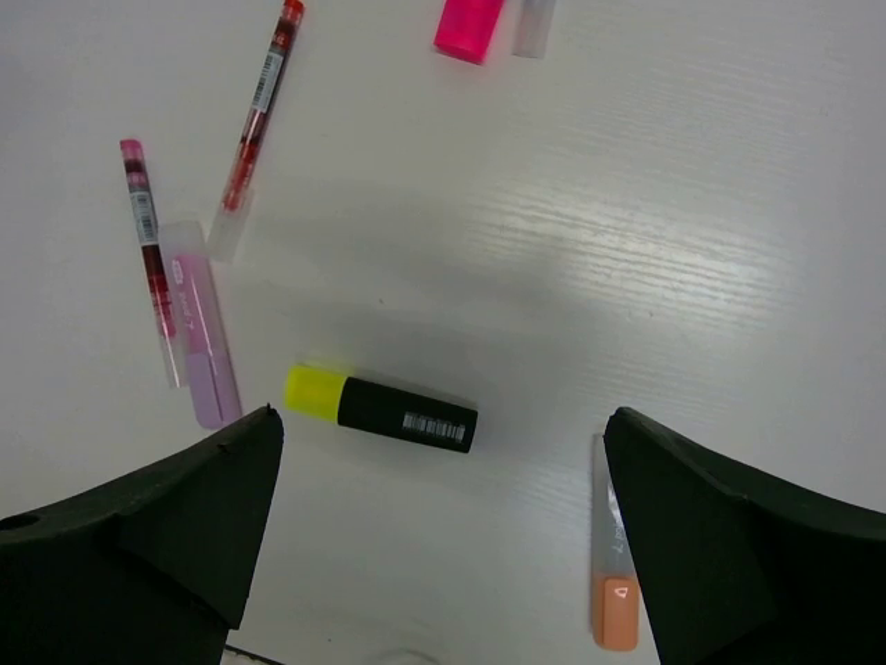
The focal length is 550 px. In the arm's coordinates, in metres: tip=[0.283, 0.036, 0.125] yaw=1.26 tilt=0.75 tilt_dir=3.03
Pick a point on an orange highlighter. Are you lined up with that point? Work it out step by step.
Orange highlighter: pixel (613, 575)
Spot straight below the gripper: (493, 347)
Error right in the picture ≈ 0.065 m
Error up in the picture ≈ -0.118 m
Picture right, in the arm's axes = (cos(yaw), sin(yaw)) = (cos(1.26), sin(1.26)) = (0.306, 0.952)
Picture up, in the arm's axes = (-sin(yaw), cos(yaw)) = (-0.952, 0.306)
Move = error right * picture right + error up * picture up = 0.065 * (0.306, 0.952) + (-0.118) * (-0.952, 0.306) = (0.132, 0.026) m
Goal = tip + move = (0.283, 0.036) + (0.132, 0.026) = (0.415, 0.062) m
Length of the move = sqrt(0.132^2 + 0.026^2) = 0.135 m
Lined up (within 0.02 m)? 0.135 >= 0.02, so no
